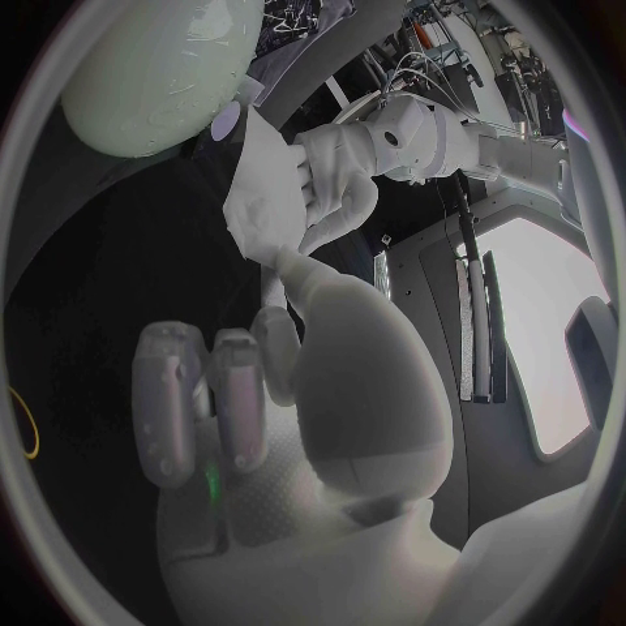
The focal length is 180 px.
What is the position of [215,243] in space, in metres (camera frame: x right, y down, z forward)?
(-0.396, -0.240, 0.675)

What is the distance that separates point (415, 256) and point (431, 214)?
860mm

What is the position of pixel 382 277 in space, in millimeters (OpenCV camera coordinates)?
(1299, -500, 2886)

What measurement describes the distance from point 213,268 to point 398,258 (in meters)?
3.126

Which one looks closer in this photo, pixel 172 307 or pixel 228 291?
pixel 172 307

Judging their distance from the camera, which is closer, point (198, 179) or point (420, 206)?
point (198, 179)

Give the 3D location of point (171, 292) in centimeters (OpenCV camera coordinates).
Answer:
(-46.2, -5.5, 48.9)

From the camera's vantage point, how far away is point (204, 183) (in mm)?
665

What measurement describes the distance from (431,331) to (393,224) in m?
2.081

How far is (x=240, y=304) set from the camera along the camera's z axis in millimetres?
727

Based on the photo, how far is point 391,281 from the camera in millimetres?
2709

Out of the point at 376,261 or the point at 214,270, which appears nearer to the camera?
the point at 214,270

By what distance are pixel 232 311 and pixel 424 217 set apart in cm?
355.9

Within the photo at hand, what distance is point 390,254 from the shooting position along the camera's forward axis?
3176 mm

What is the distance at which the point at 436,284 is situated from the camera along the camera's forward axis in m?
2.013

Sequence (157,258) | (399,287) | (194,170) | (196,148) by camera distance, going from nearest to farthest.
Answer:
1. (196,148)
2. (157,258)
3. (194,170)
4. (399,287)

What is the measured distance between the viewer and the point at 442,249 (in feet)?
7.337

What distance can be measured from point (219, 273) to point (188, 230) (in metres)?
0.195

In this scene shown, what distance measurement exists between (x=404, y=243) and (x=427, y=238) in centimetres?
46.9

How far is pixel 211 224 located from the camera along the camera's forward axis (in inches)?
26.44

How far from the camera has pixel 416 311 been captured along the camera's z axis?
2.043m

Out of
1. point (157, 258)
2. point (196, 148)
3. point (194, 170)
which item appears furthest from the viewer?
point (194, 170)

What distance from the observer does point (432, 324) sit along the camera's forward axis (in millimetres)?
1778
